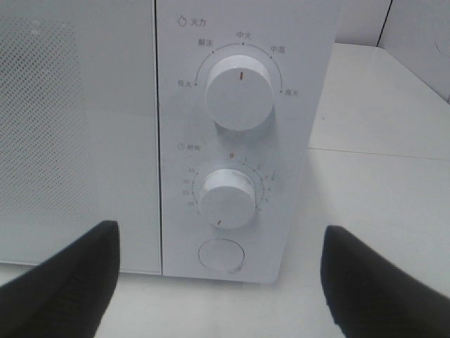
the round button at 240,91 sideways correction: Right: 0.9 centimetres.
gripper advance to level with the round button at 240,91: 8.2 centimetres.
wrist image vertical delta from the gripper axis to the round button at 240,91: Up: 3.8 centimetres.
